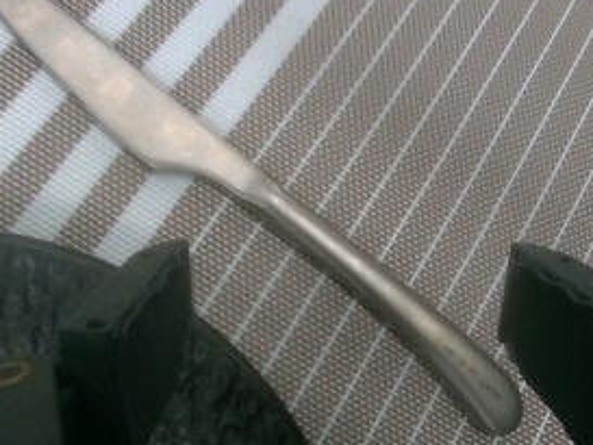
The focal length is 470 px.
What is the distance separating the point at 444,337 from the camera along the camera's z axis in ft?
0.49

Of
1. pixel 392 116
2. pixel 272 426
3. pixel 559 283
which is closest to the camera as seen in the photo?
pixel 559 283

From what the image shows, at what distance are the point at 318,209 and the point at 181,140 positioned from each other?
0.05 m

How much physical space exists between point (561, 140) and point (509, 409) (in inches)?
3.95

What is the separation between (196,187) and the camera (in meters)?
0.15

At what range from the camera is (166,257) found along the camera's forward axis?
0.08 metres

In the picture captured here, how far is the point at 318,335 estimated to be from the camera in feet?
0.48

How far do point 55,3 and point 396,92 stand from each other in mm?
114

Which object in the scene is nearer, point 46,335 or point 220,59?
point 46,335

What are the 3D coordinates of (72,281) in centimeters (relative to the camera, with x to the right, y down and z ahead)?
(-5.5, 1.4, 11.6)

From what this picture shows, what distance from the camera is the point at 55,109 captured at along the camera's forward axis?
145mm

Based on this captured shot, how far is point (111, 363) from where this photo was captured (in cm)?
6.3

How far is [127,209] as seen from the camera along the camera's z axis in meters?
0.14

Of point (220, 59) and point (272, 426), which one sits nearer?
point (272, 426)

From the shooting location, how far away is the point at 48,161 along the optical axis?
141mm

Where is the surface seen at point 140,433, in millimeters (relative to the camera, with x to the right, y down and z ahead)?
(-22, 30, 67)

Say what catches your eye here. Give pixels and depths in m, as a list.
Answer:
- steel table knife [279,209]: 0.150 m
- striped placemat [450,116]: 0.169 m

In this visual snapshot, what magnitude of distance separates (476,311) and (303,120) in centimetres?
8.7
